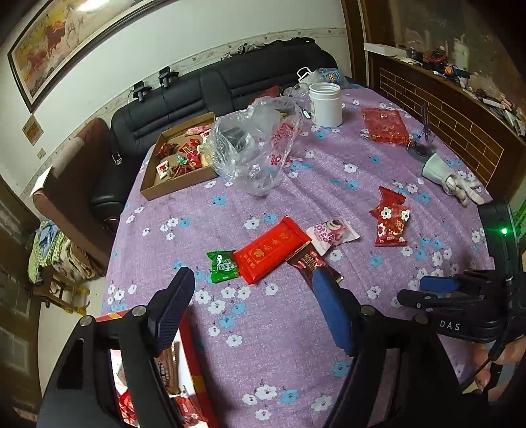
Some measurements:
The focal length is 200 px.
Operator: Give me a length estimate for the long red packet @ (271, 250).
Robot: 5 in.
Operator: Estimate depth: the long red packet @ (271, 250).
Robot: 11 in.
